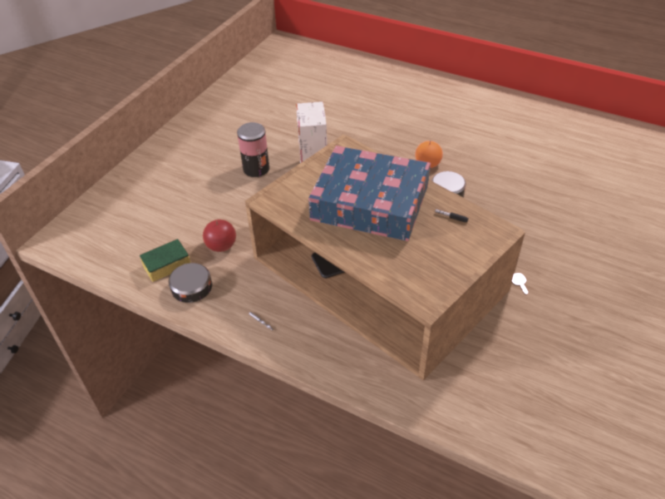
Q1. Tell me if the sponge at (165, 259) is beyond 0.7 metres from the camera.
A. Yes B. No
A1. A

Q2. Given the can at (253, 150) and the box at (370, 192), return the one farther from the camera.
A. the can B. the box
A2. A

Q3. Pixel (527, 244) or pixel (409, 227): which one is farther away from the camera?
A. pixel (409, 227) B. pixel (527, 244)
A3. B

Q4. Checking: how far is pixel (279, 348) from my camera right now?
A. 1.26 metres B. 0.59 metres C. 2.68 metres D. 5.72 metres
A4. A

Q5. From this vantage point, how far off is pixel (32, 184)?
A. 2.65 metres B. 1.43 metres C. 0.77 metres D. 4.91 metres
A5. B

